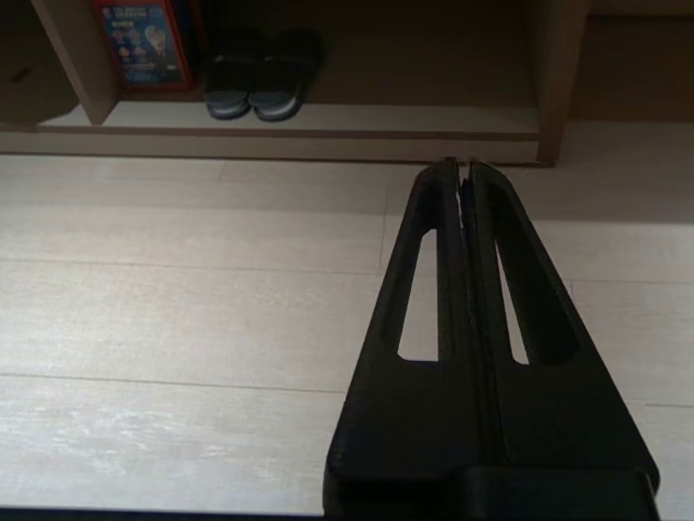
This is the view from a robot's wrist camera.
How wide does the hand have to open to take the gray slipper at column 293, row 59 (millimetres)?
96 millimetres
